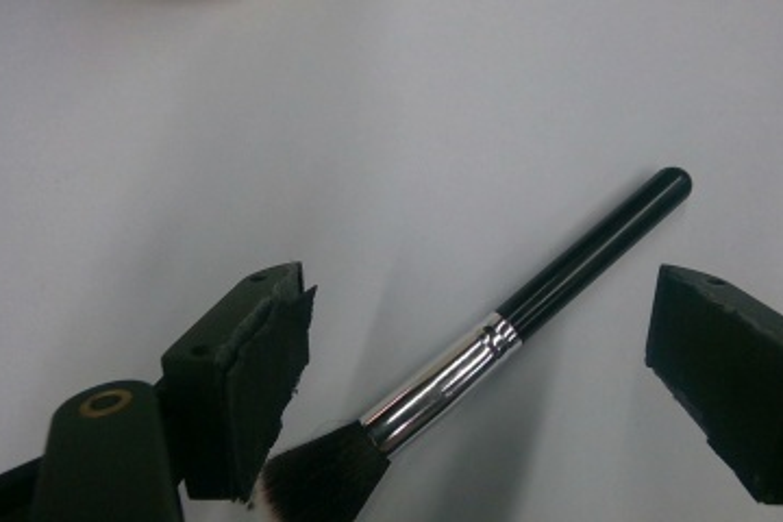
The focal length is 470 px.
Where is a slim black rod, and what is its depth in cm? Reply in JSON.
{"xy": [566, 277], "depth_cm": 13.3}
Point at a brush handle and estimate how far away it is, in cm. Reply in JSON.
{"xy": [423, 399], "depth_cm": 12.4}
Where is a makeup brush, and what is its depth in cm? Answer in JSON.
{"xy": [320, 479], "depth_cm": 11.3}
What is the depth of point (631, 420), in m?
0.134
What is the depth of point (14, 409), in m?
0.128
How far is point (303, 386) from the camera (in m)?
0.133
